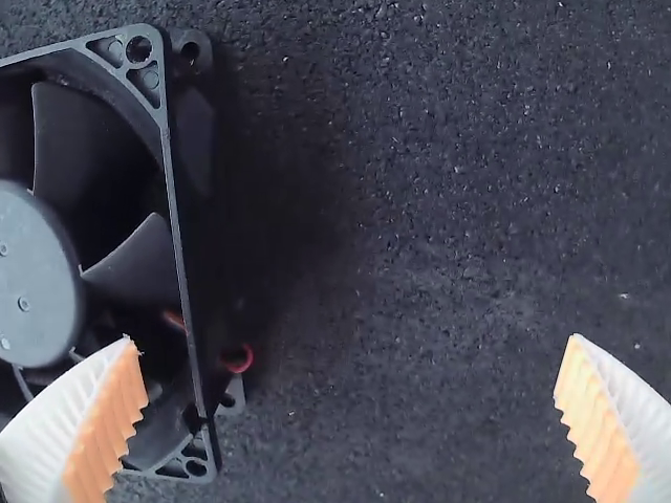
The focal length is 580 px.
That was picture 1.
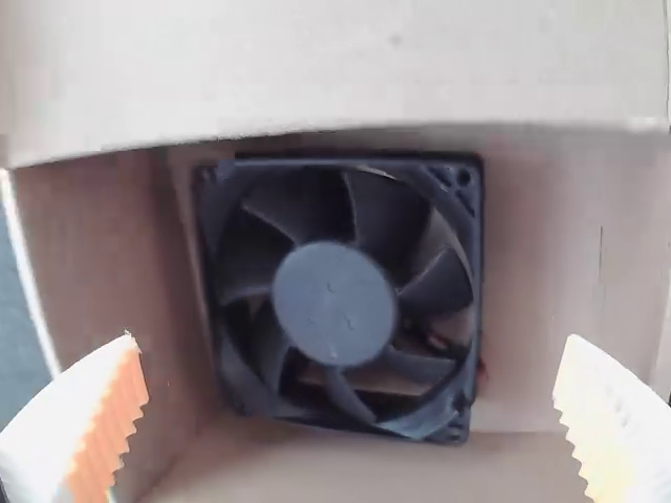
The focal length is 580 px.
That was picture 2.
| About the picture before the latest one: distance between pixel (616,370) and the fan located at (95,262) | 109 mm |
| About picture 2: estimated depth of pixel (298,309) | 190 mm |
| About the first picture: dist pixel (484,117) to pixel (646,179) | 43 mm |
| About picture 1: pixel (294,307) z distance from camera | 135 mm |
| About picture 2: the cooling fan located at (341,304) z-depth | 185 mm |
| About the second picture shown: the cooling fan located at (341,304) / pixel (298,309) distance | 15 mm |
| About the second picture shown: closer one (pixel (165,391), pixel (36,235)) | Pixel (36,235) |
